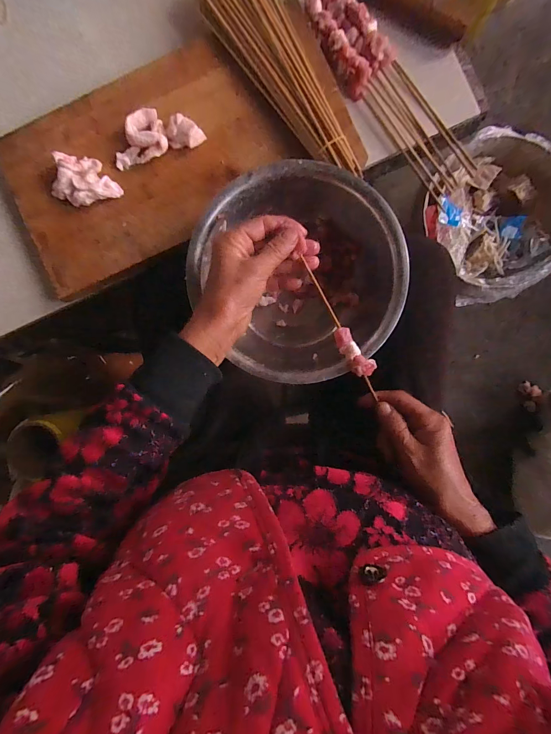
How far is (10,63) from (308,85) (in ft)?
1.218

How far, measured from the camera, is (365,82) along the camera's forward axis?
375 mm

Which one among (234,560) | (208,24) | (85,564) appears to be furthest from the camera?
(208,24)

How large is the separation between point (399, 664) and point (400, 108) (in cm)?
50.7

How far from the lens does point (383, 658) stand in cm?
15.8

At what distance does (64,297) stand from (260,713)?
1.396 ft

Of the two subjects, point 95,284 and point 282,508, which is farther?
point 95,284

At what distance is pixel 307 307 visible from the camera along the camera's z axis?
419 millimetres

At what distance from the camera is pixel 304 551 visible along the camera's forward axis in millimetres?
241

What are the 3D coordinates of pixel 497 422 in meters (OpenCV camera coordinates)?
(0.551, 0.138, 0.807)

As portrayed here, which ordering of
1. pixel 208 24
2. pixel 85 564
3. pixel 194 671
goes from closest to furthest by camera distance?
pixel 194 671 → pixel 85 564 → pixel 208 24

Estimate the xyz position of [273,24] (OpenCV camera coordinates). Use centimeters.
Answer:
(-0.2, -37.3, 35.4)

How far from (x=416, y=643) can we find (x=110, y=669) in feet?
0.481

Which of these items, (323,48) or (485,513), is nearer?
(485,513)

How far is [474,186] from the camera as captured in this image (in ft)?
1.918

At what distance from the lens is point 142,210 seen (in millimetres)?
384

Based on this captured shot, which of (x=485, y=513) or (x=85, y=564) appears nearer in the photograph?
(x=85, y=564)

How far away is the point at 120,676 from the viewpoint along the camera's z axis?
13.9 centimetres

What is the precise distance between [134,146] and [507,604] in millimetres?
544

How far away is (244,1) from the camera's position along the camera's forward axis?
35.5 cm

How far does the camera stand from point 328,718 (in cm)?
13.0

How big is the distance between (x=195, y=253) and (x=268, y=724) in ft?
1.141

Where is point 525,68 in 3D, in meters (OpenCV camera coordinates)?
(0.589, -0.702, 0.765)
